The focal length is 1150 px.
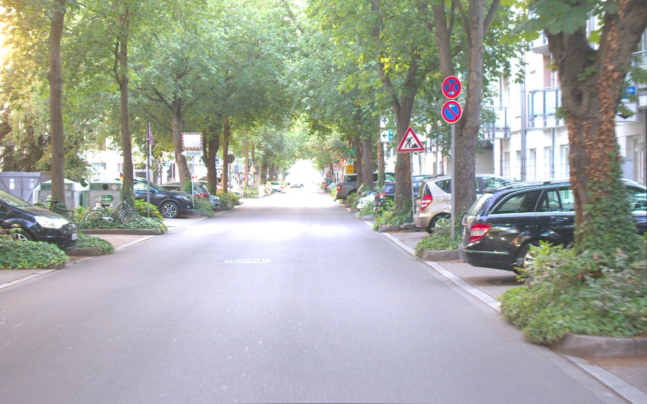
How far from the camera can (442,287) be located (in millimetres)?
16406

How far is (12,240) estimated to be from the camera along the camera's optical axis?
795 inches

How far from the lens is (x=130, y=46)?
34338mm

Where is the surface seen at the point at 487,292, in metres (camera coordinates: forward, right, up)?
(15.68, 2.25, -1.27)

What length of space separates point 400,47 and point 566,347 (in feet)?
74.6

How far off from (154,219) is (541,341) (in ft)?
81.9

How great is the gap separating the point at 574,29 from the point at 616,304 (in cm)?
243

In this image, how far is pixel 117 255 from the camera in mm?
24611

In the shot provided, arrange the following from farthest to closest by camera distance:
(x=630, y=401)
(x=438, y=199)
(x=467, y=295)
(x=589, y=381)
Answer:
(x=438, y=199)
(x=467, y=295)
(x=589, y=381)
(x=630, y=401)

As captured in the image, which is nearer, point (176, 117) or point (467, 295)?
point (467, 295)

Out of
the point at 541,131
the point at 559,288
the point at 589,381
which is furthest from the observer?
the point at 541,131

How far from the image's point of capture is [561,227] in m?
16.0

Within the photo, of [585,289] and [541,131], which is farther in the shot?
[541,131]

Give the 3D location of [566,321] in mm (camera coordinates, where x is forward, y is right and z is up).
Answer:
(10210, 2164, -1087)

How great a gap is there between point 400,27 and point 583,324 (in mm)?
20625

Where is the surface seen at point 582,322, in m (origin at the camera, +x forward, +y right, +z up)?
(10.03, 2.27, -1.07)

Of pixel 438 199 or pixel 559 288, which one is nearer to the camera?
pixel 559 288

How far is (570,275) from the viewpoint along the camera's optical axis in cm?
1068

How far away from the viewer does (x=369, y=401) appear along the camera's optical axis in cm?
790

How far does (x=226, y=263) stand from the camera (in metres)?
21.2

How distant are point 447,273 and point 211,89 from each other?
31916 millimetres

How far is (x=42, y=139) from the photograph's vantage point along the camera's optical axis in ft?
212

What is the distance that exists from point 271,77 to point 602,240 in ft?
132
